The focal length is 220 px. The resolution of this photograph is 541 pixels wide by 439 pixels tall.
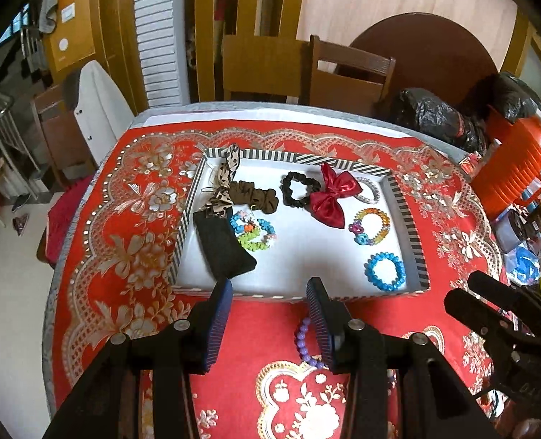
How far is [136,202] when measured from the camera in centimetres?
30.8

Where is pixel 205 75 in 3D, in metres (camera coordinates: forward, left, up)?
(0.823, 0.297, 0.665)

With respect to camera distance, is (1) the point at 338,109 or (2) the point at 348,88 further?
(1) the point at 338,109

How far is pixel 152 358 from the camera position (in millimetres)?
61

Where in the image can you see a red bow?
[333,197]

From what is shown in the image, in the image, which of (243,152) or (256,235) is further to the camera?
(243,152)

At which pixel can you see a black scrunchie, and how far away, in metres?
(298, 191), 0.345 metres

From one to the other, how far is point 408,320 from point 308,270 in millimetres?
166

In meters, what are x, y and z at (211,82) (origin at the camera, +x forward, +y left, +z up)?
(0.856, 0.275, 0.643)

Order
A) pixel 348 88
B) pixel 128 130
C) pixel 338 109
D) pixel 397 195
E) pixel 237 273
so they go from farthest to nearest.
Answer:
pixel 338 109
pixel 348 88
pixel 128 130
pixel 397 195
pixel 237 273

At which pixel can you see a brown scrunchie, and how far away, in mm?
(259, 197), 307 mm

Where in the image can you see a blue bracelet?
(384, 270)

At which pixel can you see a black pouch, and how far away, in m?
(223,243), 0.252 m

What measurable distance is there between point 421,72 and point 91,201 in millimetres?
1347

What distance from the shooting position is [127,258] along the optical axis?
10.01 inches

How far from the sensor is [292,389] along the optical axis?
0.619 feet

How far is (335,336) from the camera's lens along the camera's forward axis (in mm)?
72

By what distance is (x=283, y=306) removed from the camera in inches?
9.64

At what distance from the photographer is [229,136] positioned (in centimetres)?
41.7

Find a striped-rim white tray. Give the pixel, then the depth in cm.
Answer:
(406, 215), 30.7 cm

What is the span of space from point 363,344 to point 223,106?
0.567m

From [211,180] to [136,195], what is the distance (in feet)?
0.434

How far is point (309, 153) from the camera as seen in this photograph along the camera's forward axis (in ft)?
1.342
